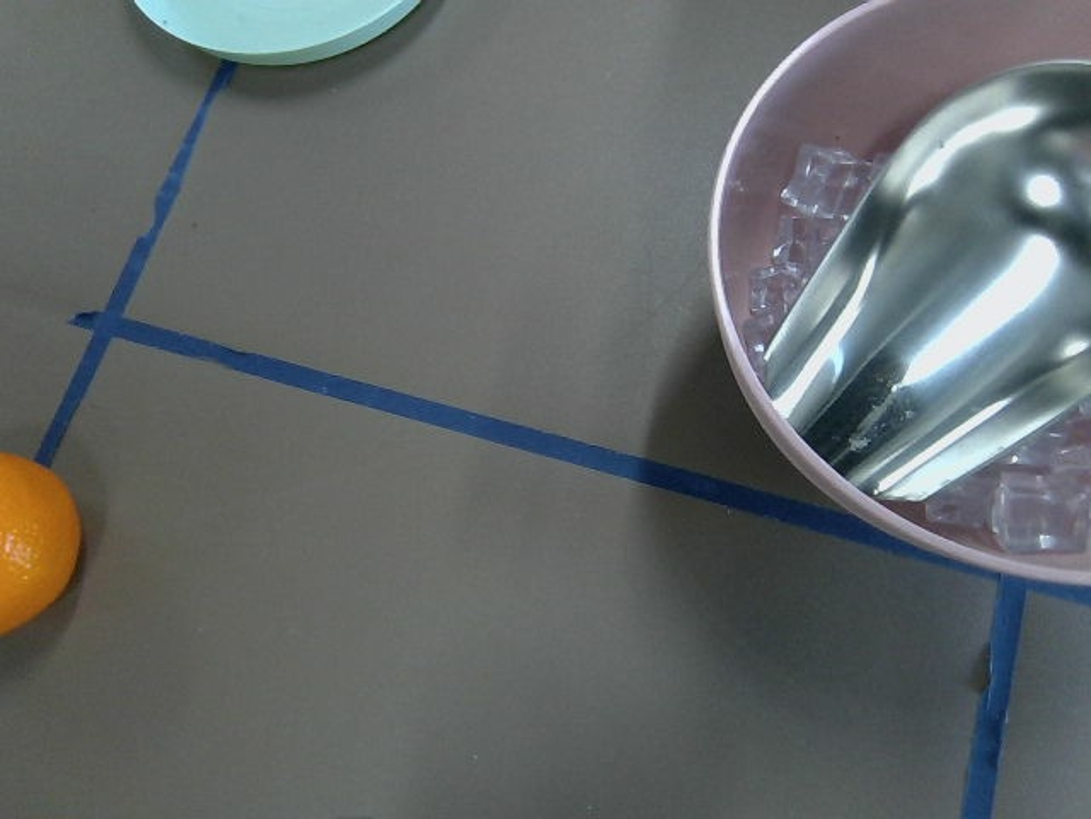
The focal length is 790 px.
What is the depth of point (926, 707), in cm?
29.4
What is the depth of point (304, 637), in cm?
32.3
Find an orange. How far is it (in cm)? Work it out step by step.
Position in the image: (40, 519)
Endpoints: (40, 466), (40, 611)
Apparent size = 611 - 466 = 145 px
Real size ≈ 5.9 cm
Distance = focal length * real size / apparent size = 790 * 5.9 / 145 = 32.1 cm
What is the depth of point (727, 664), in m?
0.30
